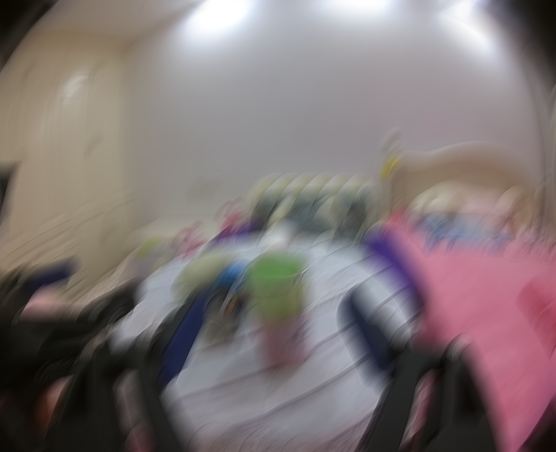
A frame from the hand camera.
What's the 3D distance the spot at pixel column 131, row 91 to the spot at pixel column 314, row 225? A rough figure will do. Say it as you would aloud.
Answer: Two thousand one hundred two millimetres.
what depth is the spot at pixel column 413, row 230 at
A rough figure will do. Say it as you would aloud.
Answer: Nine hundred ninety-two millimetres.
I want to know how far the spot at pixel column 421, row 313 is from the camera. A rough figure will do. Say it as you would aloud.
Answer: Five hundred fifty-one millimetres.
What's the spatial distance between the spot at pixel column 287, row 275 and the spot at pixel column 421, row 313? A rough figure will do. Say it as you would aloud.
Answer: Five hundred ninety-six millimetres.
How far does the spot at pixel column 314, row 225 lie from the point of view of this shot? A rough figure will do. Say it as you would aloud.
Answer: One thousand thirty-one millimetres.
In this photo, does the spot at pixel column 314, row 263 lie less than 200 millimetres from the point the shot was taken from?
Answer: No.
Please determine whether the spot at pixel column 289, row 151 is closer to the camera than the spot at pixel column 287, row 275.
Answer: No.
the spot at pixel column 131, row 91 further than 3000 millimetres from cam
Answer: No.
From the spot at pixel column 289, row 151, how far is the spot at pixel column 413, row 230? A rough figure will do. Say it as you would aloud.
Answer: Eight hundred seventy-three millimetres.
